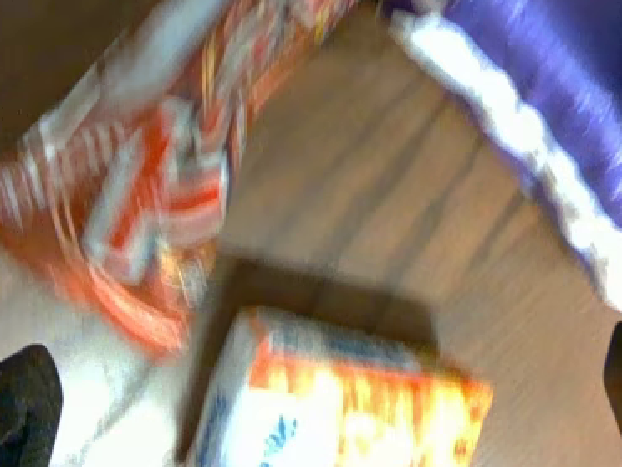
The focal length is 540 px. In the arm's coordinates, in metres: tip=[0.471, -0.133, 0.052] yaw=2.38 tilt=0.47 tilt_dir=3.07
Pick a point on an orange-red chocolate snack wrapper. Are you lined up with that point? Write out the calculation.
Orange-red chocolate snack wrapper: pixel (101, 201)
Spot straight below the gripper: (242, 286)
Error right in the image ≈ -0.034 m
Error up in the image ≈ 0.030 m
Image right, in the arm's axes = (cos(yaw), sin(yaw)) = (cos(2.38), sin(2.38)) = (-0.724, 0.690)
Image up, in the arm's axes = (-sin(yaw), cos(yaw)) = (-0.690, -0.724)
Move = error right × image right + error up × image up = -0.034 × (-0.724, 0.690) + 0.030 × (-0.690, -0.724) = (0.004, -0.045) m
Target = tip + move = (0.471, -0.133) + (0.004, -0.045) = (0.475, -0.178) m
Length of the move = √(0.004² + (-0.045)²) = 0.045 m
Lined up (within 0.02 m)? 0.045 ≥ 0.02, so no
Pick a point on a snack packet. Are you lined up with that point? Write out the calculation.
Snack packet: pixel (340, 410)
Spot straight below the gripper: (242, 286)
Error right in the image ≈ 0.019 m
Error up in the image ≈ -0.027 m
Image right, in the arm's axes = (cos(yaw), sin(yaw)) = (cos(2.38), sin(2.38)) = (-0.724, 0.690)
Image up, in the arm's axes = (-sin(yaw), cos(yaw)) = (-0.690, -0.724)
Move = error right × image right + error up × image up = 0.019 × (-0.724, 0.690) + (-0.027) × (-0.690, -0.724) = (0.005, 0.033) m
Target = tip + move = (0.471, -0.133) + (0.005, 0.033) = (0.476, -0.100) m
Length of the move = √(0.005² + 0.033²) = 0.033 m
Lined up (within 0.02 m)? 0.033 ≥ 0.02, so no
